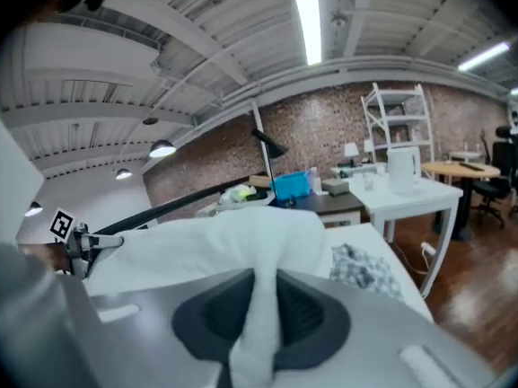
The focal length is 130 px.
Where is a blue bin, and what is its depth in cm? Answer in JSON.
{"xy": [293, 185], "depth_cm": 100.5}
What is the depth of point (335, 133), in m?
2.285
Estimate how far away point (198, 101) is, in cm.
259.6
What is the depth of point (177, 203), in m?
1.002
